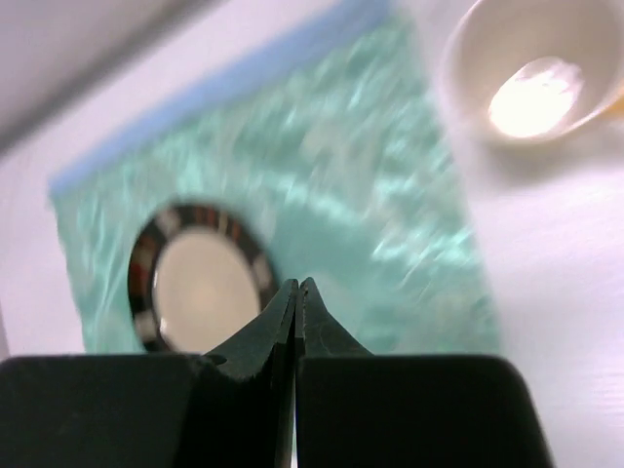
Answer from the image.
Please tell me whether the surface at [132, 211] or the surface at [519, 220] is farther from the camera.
surface at [132, 211]
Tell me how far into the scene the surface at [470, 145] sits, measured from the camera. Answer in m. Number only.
0.292
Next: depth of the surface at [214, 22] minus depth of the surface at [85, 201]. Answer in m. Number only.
-0.116
